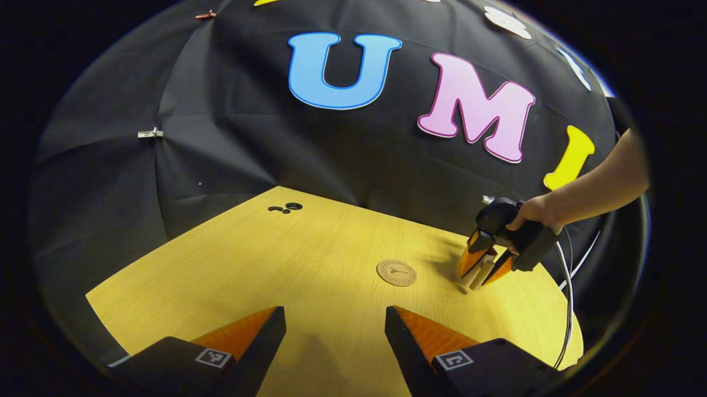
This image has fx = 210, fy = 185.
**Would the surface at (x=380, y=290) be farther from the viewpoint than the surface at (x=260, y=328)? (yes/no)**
yes

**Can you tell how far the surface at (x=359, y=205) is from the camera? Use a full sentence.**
The surface at (x=359, y=205) lies at roughly 72.8 centimeters from the camera.

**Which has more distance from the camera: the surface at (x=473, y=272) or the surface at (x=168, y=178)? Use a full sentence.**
Of the surface at (x=168, y=178) and the surface at (x=473, y=272), the one sitting further away is the surface at (x=168, y=178).

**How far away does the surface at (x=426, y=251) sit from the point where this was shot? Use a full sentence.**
From where the picture was taken, the surface at (x=426, y=251) is about 51.8 centimeters away.

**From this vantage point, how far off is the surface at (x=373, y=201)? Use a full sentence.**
In this image, the depth of the surface at (x=373, y=201) is roughly 71.1 centimeters.

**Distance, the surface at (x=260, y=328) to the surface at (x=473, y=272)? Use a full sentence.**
The real-world distance between the surface at (x=260, y=328) and the surface at (x=473, y=272) is approximately 42.7 centimeters.

